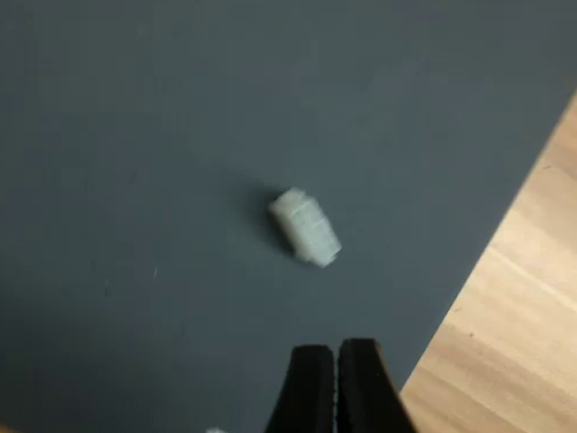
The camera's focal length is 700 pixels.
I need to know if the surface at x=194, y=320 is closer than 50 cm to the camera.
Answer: Yep.
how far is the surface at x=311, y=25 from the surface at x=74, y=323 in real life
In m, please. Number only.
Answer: 0.134
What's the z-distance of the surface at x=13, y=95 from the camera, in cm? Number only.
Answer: 22.9
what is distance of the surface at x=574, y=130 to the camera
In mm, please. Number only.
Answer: 293
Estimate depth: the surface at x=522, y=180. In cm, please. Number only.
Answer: 28.8
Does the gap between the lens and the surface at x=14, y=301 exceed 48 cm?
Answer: Nope.
